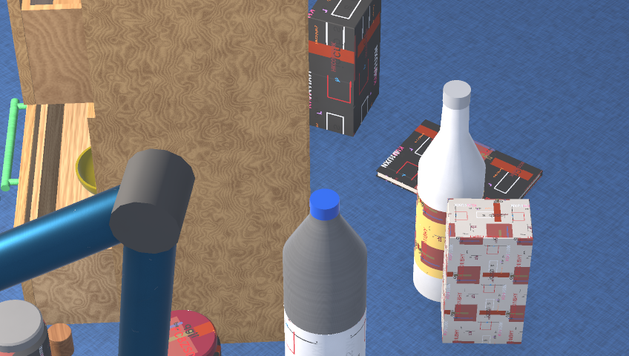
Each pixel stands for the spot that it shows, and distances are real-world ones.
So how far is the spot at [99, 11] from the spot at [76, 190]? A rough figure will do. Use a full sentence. A string stretched from the spot at [99, 11] to the spot at [76, 190] would measure 2 ft.
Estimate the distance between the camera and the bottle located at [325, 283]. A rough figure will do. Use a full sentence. The range from the camera to the bottle located at [325, 283] is 6 ft.
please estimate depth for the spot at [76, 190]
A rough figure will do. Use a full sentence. The camera sees the spot at [76, 190] at a depth of 7 ft.
